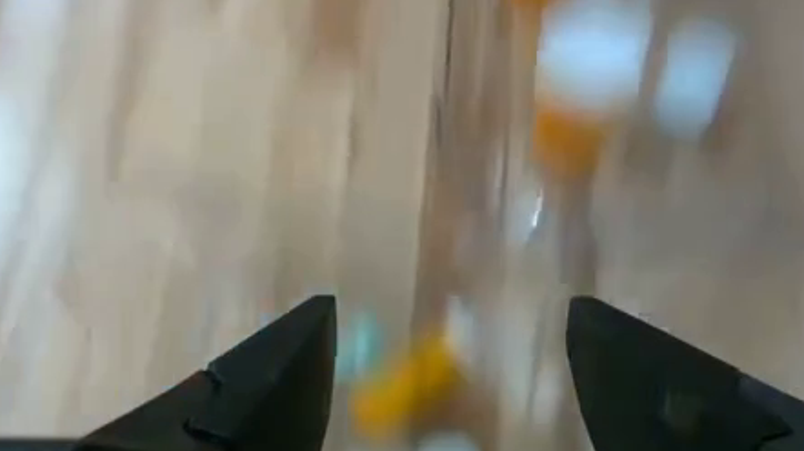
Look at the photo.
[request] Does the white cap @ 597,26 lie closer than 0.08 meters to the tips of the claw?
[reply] no
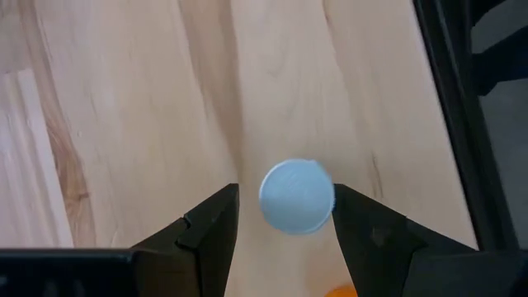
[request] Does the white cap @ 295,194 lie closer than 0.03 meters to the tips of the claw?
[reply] yes
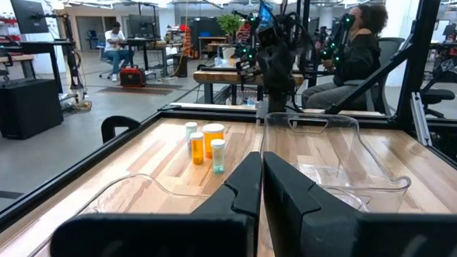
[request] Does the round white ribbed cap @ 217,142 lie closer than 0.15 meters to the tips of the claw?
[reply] no
